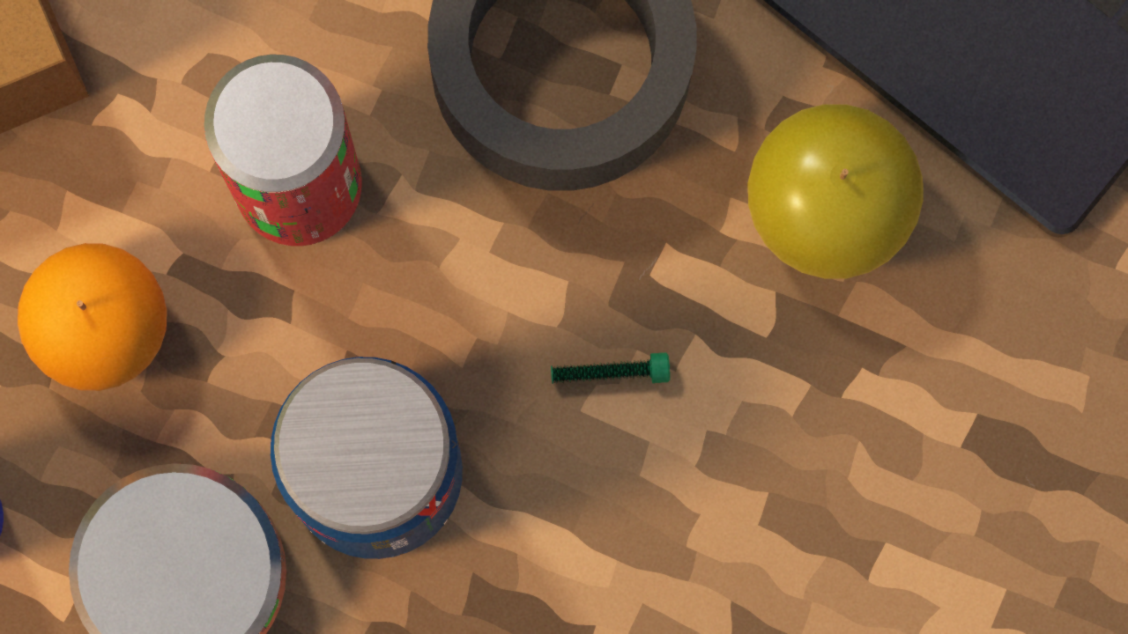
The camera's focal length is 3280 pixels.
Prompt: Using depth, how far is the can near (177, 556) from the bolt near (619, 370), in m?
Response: around 0.20 m

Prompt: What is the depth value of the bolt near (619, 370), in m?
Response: around 1.35 m

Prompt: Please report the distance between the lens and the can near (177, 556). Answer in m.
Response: around 1.31 m

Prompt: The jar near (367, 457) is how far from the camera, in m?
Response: around 1.23 m

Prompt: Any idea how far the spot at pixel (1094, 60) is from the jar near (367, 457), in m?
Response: around 0.36 m

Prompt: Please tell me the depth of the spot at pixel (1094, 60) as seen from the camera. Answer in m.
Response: around 1.36 m

